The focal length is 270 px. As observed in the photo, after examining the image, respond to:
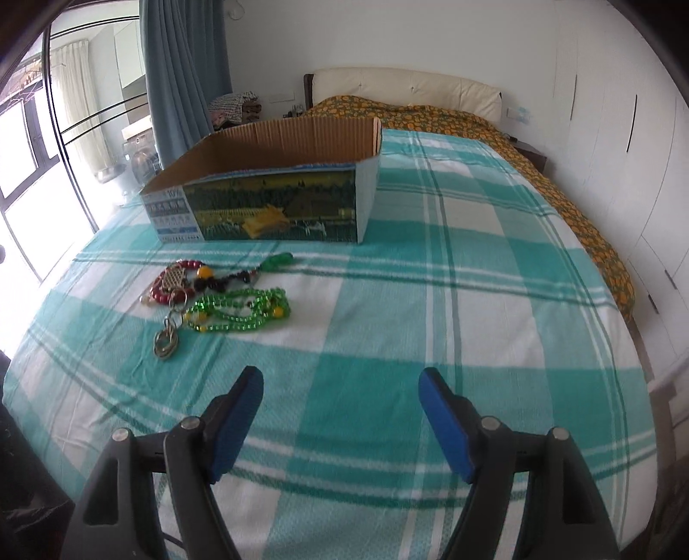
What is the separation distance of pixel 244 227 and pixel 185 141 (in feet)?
5.929

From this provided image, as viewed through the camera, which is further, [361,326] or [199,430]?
[361,326]

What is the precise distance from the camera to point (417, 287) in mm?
221

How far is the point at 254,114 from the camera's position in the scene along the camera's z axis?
1974 mm

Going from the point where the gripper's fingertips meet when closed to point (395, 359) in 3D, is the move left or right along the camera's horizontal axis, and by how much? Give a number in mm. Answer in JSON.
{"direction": "right", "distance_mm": 38}

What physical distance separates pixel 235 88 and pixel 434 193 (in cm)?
277.1

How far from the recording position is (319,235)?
0.857 ft

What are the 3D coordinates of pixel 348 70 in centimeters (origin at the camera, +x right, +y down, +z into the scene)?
(7.3, -192.2, 161.9)

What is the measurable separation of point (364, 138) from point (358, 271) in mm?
241

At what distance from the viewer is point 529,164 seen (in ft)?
4.081

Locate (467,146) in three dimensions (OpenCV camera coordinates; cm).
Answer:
(32.1, -38.1, 52.9)

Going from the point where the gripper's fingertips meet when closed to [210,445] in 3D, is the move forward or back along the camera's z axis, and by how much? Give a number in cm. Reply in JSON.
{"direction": "back", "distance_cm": 6.6}

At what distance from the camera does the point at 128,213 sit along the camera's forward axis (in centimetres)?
40.0

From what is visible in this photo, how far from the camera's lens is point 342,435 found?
0.473ft

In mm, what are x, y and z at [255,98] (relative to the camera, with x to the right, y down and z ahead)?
(-809, -1912, 1909)

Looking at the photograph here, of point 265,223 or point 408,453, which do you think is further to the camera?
point 265,223

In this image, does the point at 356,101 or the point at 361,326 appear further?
the point at 356,101

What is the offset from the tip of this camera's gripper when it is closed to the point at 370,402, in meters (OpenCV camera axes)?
(0.018, 0.029, 0.029)

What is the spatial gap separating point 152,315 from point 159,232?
0.139 meters

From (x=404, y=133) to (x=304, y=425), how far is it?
0.700m

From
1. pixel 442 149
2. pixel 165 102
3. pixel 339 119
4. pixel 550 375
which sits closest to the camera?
pixel 550 375

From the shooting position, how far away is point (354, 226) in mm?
247

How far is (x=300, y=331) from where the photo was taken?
0.197 meters

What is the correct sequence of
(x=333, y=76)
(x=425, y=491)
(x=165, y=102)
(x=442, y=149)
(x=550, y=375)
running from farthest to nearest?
(x=333, y=76)
(x=165, y=102)
(x=442, y=149)
(x=550, y=375)
(x=425, y=491)

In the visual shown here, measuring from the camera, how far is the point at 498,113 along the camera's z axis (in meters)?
1.591

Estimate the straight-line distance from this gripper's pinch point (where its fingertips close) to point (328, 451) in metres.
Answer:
0.055

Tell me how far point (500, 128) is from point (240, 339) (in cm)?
282.5
